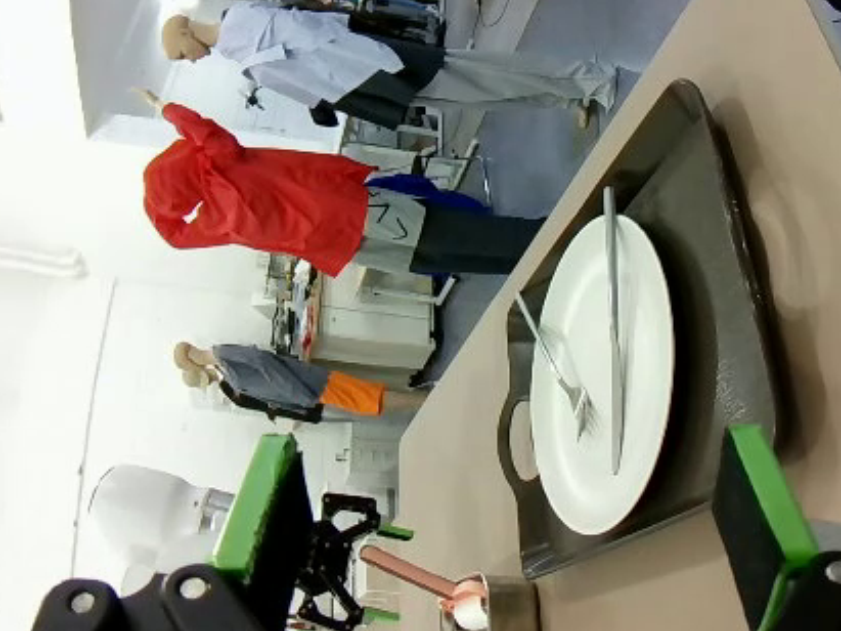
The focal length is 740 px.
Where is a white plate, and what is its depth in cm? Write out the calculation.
Pixel: (590, 496)
Opposite edges: (601, 220), (601, 531)
Size in the image = 531 - 220 = 311 px
Real size ~ 25.2 cm
Depth = focal length * real size / size in the image = 740 * 25.2 / 311 = 60.0 cm
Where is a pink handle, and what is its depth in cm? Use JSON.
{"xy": [434, 582], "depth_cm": 73.5}
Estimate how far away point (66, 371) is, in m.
4.758
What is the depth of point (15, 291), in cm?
481.1
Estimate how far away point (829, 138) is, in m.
0.399
